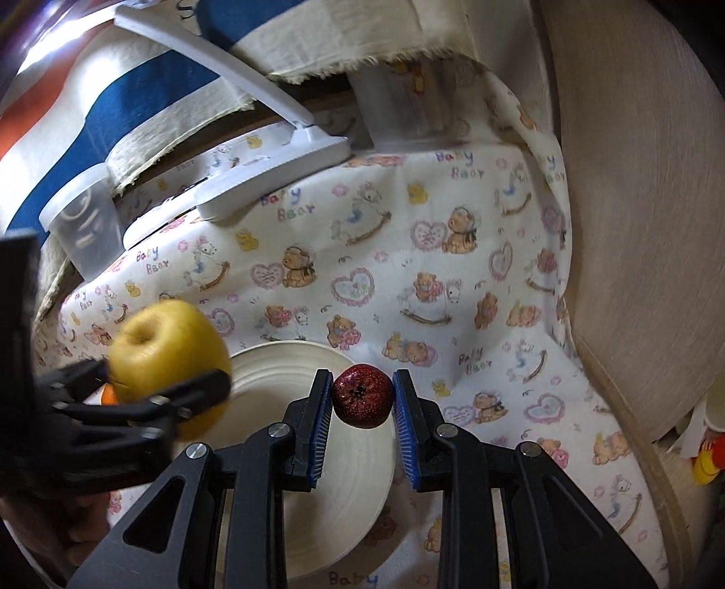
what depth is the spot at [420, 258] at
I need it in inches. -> About 8.4 inches
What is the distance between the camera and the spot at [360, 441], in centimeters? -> About 17.1 centimeters
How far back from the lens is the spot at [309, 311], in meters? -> About 0.239 meters
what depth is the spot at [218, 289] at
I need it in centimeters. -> About 21.4 centimeters
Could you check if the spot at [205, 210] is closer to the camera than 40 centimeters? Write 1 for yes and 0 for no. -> 1
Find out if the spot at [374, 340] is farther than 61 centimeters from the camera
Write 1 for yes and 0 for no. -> 0
